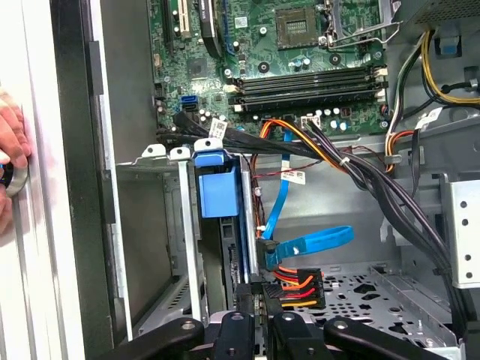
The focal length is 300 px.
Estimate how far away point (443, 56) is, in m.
0.311
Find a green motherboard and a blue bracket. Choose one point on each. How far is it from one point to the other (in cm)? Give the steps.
Green motherboard: at (267, 67), depth ≈ 31.6 cm
Blue bracket: at (327, 239), depth ≈ 20.7 cm
Offset in the image plane ≈ 16.5 cm
Depth offset = 31.6 - 20.7 = 10.9 cm
Distance = sqrt(offset in the image plane^2 + depth offset^2) = sqrt(16.5^2 + 10.9^2) = 19.8 cm
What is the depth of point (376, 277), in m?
0.294
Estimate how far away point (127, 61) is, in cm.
25.4
